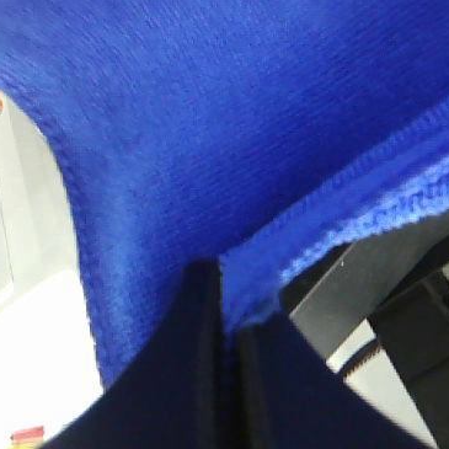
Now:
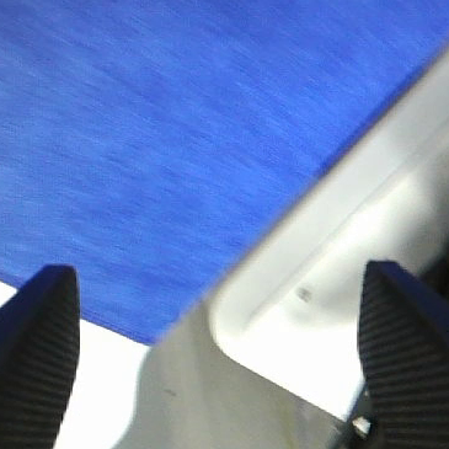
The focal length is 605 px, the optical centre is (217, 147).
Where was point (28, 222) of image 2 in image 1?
out of view
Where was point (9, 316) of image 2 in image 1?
on the gripper
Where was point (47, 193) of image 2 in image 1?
out of view
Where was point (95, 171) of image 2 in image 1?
out of view
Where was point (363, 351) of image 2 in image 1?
on the gripper
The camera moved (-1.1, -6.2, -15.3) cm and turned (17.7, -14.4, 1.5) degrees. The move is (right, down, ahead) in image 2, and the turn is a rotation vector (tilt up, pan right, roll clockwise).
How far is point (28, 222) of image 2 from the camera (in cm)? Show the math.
Same point in image 1: out of view, so can't triangulate
Depth: about 21.8 cm
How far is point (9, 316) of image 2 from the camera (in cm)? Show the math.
Same point in image 1: it moves with the camera, so can't triangulate
Depth: about 9.4 cm
